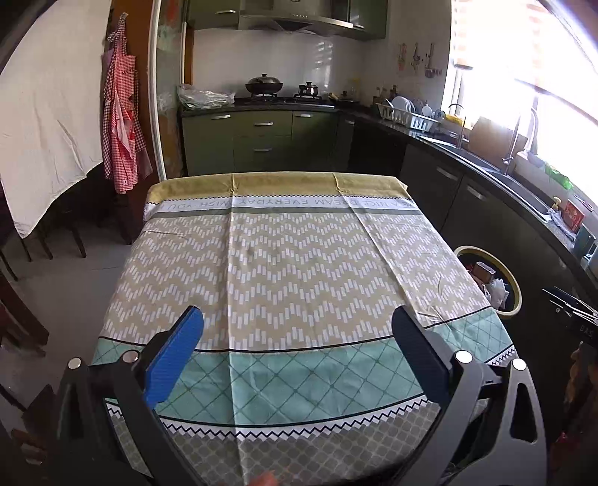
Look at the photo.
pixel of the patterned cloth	[295, 269]
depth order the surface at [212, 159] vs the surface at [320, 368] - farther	the surface at [212, 159]
